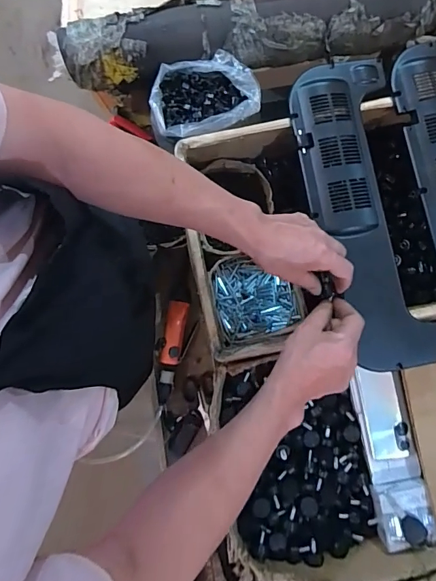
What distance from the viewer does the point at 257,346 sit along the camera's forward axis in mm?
641

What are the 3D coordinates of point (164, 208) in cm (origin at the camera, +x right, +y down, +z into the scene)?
(-6.0, -9.6, 47.1)

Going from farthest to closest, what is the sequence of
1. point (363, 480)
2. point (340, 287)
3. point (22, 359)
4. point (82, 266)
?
point (363, 480), point (340, 287), point (82, 266), point (22, 359)

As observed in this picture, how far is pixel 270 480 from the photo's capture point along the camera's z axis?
2.431 ft

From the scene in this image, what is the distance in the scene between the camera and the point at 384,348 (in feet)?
2.09

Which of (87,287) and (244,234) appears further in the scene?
(244,234)

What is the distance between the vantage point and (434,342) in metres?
0.63

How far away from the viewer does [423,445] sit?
703mm

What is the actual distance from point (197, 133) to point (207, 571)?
786 mm

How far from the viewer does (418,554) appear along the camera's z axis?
2.297ft

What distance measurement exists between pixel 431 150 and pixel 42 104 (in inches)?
21.58

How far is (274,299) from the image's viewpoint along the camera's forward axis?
77.5 cm

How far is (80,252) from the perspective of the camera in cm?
43.9

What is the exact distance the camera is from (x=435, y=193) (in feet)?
2.00

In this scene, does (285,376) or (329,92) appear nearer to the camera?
(285,376)

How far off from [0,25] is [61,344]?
1.70m

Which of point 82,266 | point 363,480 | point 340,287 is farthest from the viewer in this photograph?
point 363,480

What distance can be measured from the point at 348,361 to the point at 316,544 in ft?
1.18

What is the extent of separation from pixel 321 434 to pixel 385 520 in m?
0.15

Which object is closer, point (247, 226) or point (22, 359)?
point (22, 359)

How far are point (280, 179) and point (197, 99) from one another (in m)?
0.22

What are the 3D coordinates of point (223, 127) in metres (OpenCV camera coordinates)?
(0.010, -0.264, 0.641)

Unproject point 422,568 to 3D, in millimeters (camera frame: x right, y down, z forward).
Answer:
(299, 390, 680)
